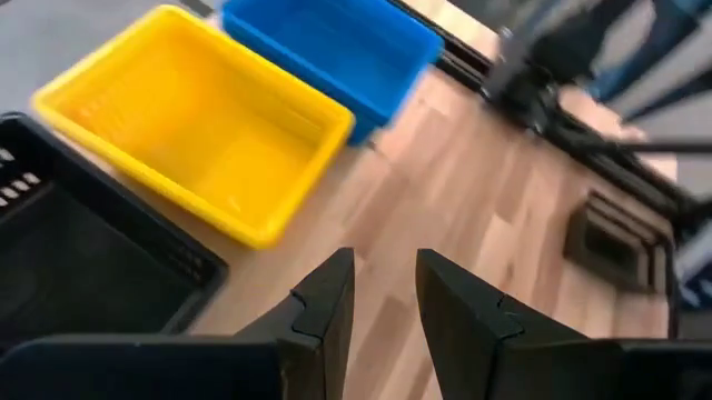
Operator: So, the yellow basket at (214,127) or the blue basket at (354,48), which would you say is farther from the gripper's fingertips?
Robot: The blue basket.
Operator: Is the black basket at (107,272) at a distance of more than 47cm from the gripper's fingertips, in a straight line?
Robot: No.
